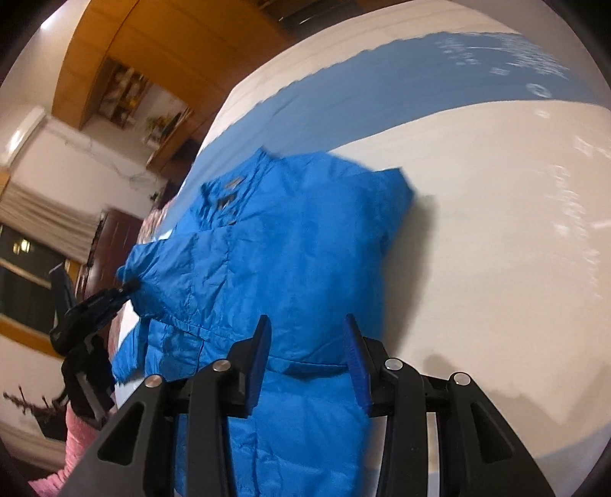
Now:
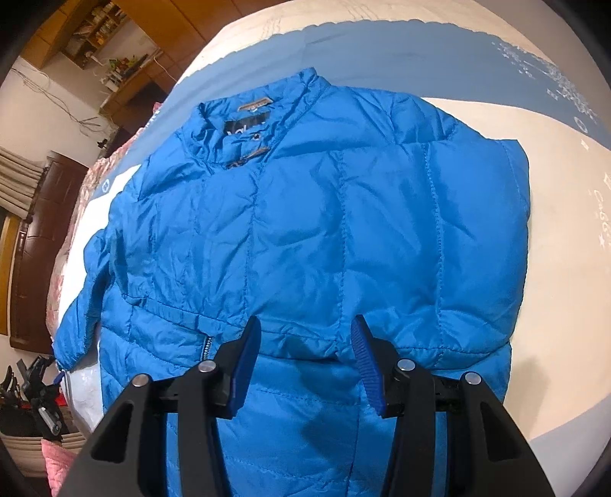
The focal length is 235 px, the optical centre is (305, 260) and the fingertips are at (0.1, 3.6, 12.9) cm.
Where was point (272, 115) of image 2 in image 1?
[239, 193]
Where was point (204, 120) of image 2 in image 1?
[204, 199]
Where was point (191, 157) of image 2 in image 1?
[198, 228]
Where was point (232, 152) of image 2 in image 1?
[217, 224]
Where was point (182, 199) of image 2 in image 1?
[181, 253]
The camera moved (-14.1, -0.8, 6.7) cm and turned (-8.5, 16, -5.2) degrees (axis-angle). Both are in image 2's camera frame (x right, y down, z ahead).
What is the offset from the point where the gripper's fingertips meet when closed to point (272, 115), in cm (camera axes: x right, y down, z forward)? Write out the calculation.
In image 1: (239, 193)
Lens distortion: noticeable, but triangulation still works here
Corrected for the turn = (239, 193) rotated by (8.5, -16, 5.2) degrees = (163, 131)
Parallax in x = 163 - 272 = -109 px
Pixels from centre = 163 - 305 = -142 px
Depth = (focal length * move right - pixels from centre * move ahead) / parallax = (235 * (-14.1) - (-142) * 6.7) / (-109) = (-3313.5 - (-951.4)) / (-109) = -2362.1 / (-109) = 21.7 cm
Right of the camera ≈ -3.6 cm
Down from the camera ≈ -15.6 cm
From the fingertips = (right, down, depth) - fingertips = (-3.6, -15.6, 21.7) - (0.1, 3.6, 12.9) = (-3.7, -19.2, 8.8) cm
Between the fingers? no
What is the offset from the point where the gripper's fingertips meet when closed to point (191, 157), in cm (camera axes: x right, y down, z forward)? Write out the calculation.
In image 1: (198, 228)
Lens distortion: noticeable, but triangulation still works here
Corrected for the turn = (198, 228) rotated by (8.5, -16, 5.2) degrees = (104, 165)
Parallax in x = 104 - 191 = -87 px
Pixels from centre = 104 - 305 = -201 px
Depth = (focal length * move right - pixels from centre * move ahead) / parallax = (235 * (-14.1) - (-201) * 6.7) / (-87) = (-3313.5 - (-1346.7)) / (-87) = -1966.8 / (-87) = 22.6 cm
Right of the camera ≈ -13.0 cm
Down from the camera ≈ -11.8 cm
From the fingertips = (right, down, depth) - fingertips = (-13.0, -11.8, 22.6) - (0.1, 3.6, 12.9) = (-13.1, -15.4, 9.7) cm
Between the fingers? no
